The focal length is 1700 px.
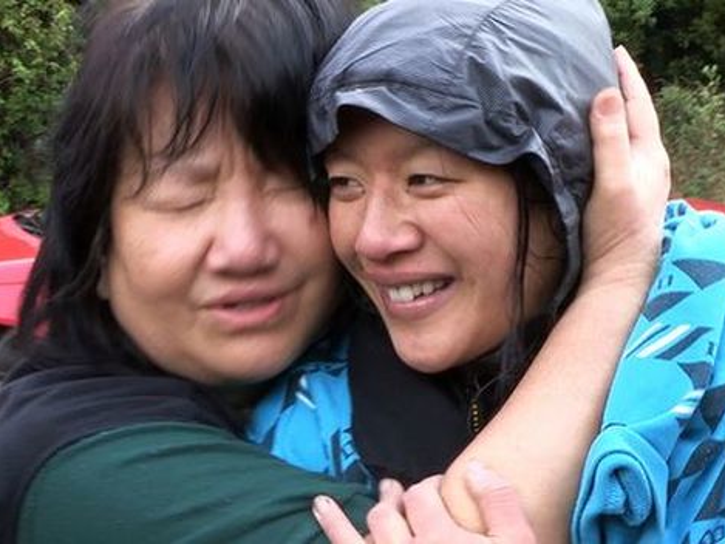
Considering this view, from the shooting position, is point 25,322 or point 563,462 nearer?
point 563,462

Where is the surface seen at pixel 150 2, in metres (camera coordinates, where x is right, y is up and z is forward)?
(-0.26, 0.33, 2.08)

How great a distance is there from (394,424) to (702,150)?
9.47m

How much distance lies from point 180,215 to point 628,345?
559 millimetres

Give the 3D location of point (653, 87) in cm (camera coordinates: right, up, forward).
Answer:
(310, 197, 1810)

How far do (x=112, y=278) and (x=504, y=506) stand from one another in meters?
0.61

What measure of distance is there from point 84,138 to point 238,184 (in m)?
0.20

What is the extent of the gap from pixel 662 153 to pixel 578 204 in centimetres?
18

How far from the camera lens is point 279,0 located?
2082mm

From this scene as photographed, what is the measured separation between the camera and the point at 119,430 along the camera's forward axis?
1.97 metres

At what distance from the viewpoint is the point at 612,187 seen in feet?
6.42

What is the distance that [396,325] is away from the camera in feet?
6.62

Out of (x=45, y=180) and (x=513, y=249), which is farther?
(x=45, y=180)

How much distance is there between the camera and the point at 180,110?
2.01 m

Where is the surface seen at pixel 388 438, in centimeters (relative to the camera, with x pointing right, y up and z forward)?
(3, -20, 203)

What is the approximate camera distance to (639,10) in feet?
60.7

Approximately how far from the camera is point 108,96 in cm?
204

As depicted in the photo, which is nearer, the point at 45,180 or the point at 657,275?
the point at 657,275

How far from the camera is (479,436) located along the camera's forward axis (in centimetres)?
192

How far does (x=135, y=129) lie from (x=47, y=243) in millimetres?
231

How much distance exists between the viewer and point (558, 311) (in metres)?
2.04
